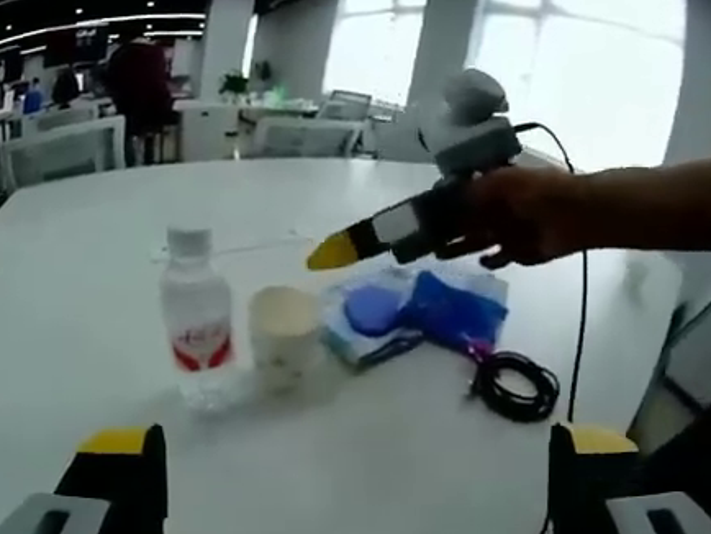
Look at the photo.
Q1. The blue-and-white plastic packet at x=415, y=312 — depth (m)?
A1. 0.424 m

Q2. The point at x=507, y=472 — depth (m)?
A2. 0.257 m

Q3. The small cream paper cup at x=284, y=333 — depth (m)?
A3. 0.296 m

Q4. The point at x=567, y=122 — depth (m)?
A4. 1.885 m

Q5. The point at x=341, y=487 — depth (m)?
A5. 0.242 m

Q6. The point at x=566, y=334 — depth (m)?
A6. 0.437 m

